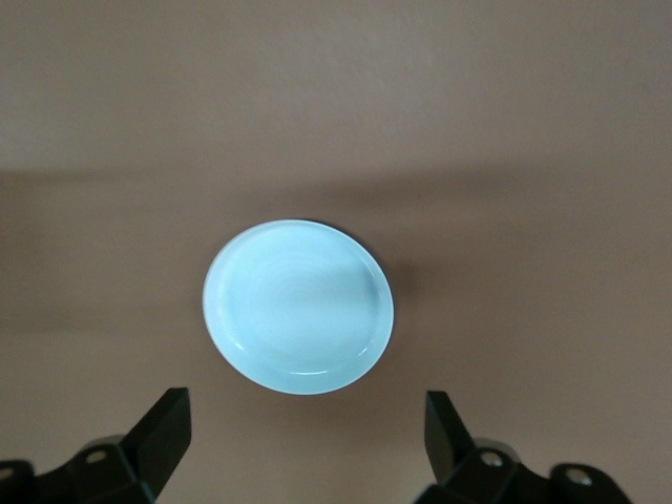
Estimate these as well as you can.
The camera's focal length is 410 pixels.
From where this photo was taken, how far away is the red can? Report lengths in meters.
This image doesn't seem to have a red can in it.
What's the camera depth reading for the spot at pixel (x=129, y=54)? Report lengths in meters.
Estimated at 0.350 meters.
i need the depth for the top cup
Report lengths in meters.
I can't spot any top cup.
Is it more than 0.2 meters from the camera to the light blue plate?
Yes
